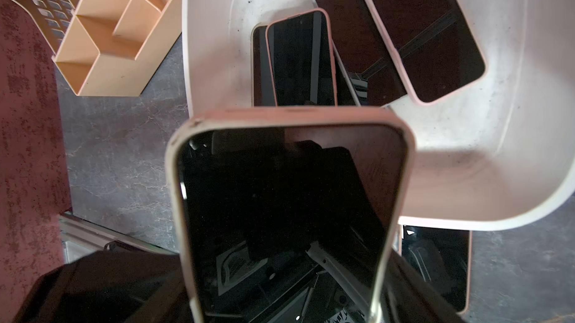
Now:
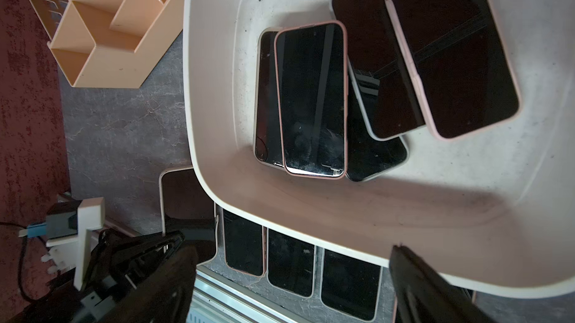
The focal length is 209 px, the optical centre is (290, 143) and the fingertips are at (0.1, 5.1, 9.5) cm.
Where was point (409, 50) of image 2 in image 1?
[385, 29]
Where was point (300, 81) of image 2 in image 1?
[291, 67]
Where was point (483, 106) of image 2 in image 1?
[457, 77]
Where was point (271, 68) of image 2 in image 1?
[264, 58]
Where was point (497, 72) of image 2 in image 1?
[465, 45]
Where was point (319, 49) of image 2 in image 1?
[307, 36]
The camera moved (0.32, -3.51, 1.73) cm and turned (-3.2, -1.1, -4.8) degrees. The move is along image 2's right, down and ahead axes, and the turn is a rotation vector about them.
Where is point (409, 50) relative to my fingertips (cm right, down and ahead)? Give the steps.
Match in image 1: (385, 29)
Lens distortion: small, but non-square pixels can throw off triangulation
Depth ≈ 20.0 cm
Right of the camera ≈ 11.4 cm
Down from the camera ≈ -8.2 cm
From the fingertips = (right, down, depth) - fingertips = (11.4, -8.2, 20.0) - (0.1, 5.1, 9.5) = (11.3, -13.3, 10.5) cm
Between the fingers? no
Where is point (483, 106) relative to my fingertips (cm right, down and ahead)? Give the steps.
Match in image 1: (457, 77)
Lens distortion: small, but non-square pixels can throw off triangulation
Depth ≈ 19.0 cm
Right of the camera ≈ 17.6 cm
Down from the camera ≈ -3.1 cm
From the fingertips = (right, down, depth) - fingertips = (17.6, -3.1, 19.0) - (0.1, 5.1, 9.5) = (17.5, -8.2, 9.5) cm
Between the fingers? no
